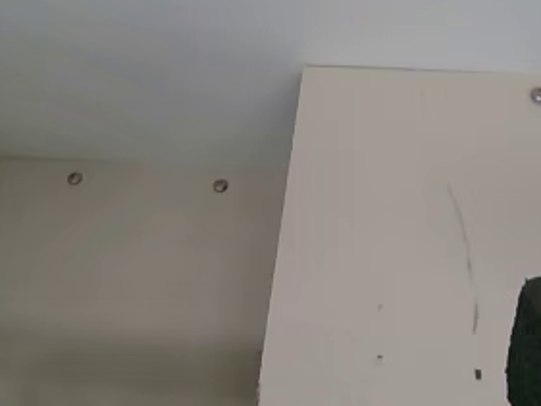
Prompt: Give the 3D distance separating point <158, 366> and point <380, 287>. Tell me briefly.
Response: Straight-line distance, point <158, 366> to point <380, 287>: 0.243 m.

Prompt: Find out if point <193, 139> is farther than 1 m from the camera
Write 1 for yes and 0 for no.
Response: 0

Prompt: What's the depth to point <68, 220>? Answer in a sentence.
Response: In camera coordinates, point <68, 220> has a depth of 0.722 m.

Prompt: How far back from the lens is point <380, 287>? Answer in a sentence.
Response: The camera is separated from point <380, 287> by 0.481 m.

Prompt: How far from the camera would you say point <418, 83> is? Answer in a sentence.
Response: The distance from the camera to point <418, 83> comes out to 0.557 m.

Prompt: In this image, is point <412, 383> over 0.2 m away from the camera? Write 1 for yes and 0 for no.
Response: 1

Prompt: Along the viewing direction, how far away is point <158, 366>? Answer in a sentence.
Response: Along the camera's viewing axis, point <158, 366> is 0.637 m out.

